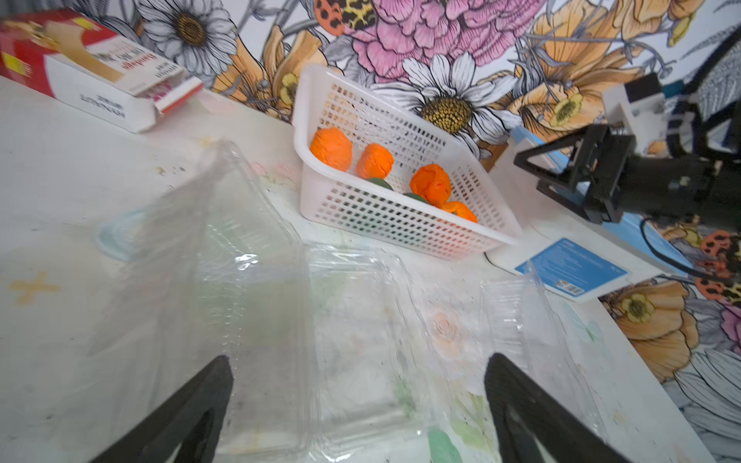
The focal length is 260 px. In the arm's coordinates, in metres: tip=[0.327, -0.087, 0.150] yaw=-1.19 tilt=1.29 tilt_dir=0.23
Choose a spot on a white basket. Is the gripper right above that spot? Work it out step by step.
White basket: at (343, 201)
Going straight down, the gripper lands at: (268, 434)
Offset right in the image ≈ 0.024 m
Offset up in the image ≈ 0.196 m
Image right, in the arm's axes = (cos(yaw), sin(yaw)) = (cos(-1.19), sin(-1.19)) = (0.372, -0.928)
Image up, in the arm's axes = (-sin(yaw), cos(yaw)) = (0.928, 0.372)
Move = offset right * image right + offset up * image up = 0.024 * (0.372, -0.928) + 0.196 * (0.928, 0.372) = (0.191, 0.051) m
New position = tip + move = (0.327, -0.087) + (0.191, 0.051) = (0.518, -0.036) m
Distance to move = sqrt(0.191^2 + 0.051^2) = 0.198 m
Lined up (within 0.02 m)? 0.198 >= 0.02, so no
